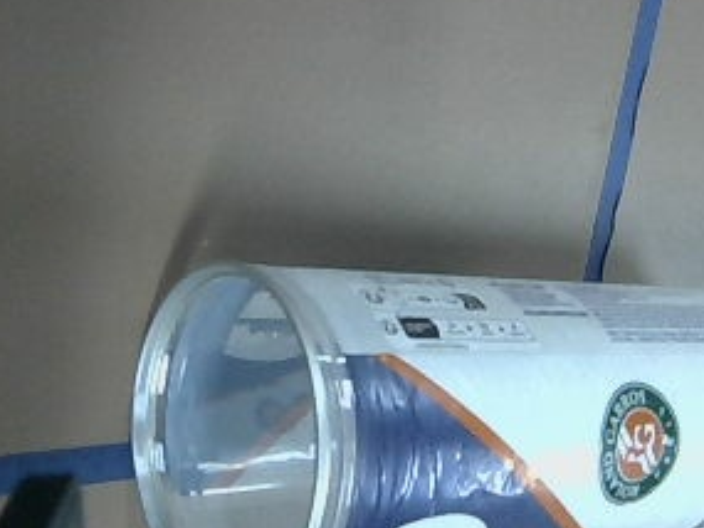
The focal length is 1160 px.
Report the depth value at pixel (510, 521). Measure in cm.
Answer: About 25.8 centimeters.
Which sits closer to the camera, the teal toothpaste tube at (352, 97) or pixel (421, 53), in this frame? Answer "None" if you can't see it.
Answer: None
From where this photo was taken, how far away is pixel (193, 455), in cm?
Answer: About 27.5 centimeters.
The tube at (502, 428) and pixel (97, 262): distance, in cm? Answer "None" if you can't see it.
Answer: About 9.9 centimeters.
